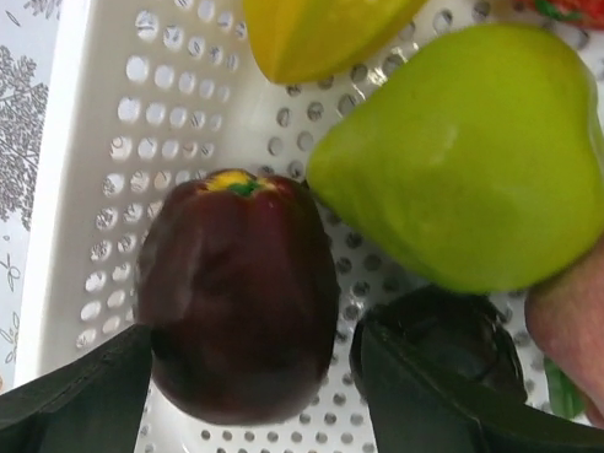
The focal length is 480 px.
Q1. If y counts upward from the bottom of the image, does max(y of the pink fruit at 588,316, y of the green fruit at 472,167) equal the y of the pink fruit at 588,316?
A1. no

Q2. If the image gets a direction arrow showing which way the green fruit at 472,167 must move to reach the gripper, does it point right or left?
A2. left

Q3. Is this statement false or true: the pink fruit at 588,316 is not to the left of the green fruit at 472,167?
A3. true

